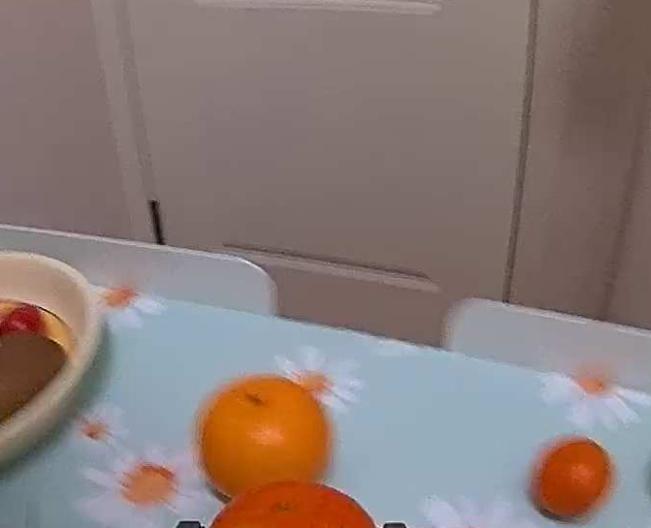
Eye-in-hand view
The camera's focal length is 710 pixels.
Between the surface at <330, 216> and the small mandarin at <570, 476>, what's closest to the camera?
the small mandarin at <570, 476>

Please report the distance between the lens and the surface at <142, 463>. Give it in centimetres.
about 33.8 centimetres

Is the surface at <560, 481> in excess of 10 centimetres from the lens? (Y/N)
Y

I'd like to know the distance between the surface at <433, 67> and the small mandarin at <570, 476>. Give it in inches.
about 40.1 inches

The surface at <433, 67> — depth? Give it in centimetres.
about 121.1 centimetres

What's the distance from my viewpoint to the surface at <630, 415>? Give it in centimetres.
about 35.4 centimetres

